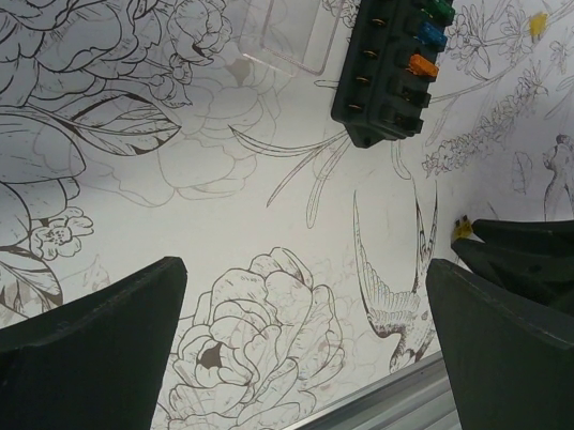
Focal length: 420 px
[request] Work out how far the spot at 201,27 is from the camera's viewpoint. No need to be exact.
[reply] That's 19 cm.
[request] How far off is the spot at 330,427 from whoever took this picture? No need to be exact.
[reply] The spot at 330,427 sits about 31 cm away.
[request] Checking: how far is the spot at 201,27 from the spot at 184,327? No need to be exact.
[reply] roughly 15 cm
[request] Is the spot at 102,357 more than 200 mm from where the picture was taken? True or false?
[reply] False.
